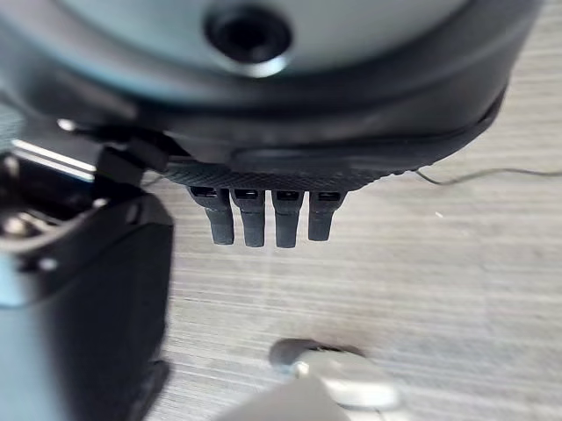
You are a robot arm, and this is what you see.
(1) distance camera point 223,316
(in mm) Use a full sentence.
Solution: In this image, the depth of point 223,316 is roughly 646 millimetres.
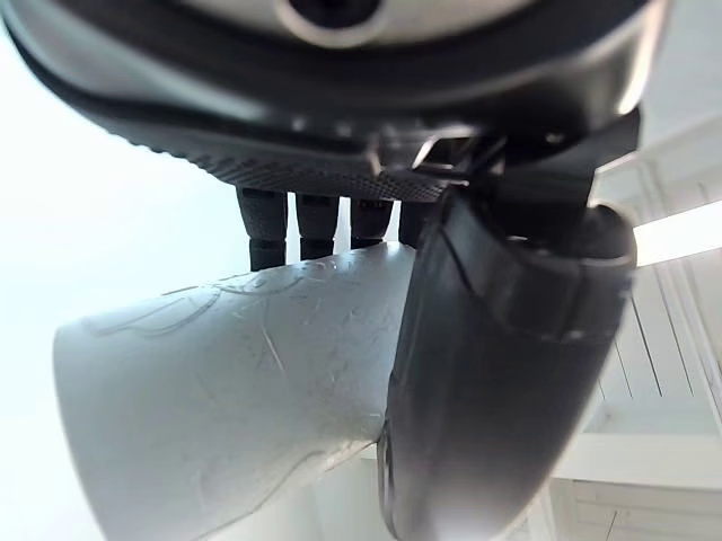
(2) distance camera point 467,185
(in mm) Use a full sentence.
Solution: In this image, the depth of point 467,185 is roughly 62 millimetres.
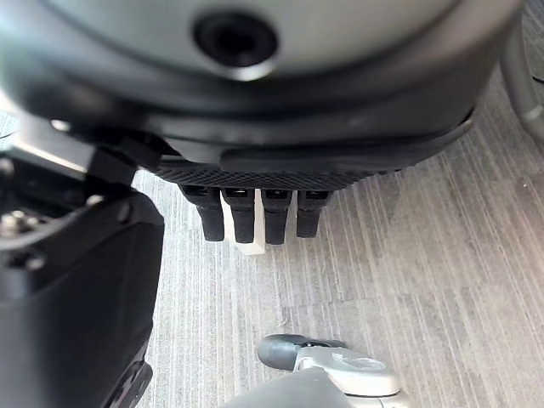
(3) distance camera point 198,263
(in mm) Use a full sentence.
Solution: In this image, the depth of point 198,263 is roughly 644 millimetres.
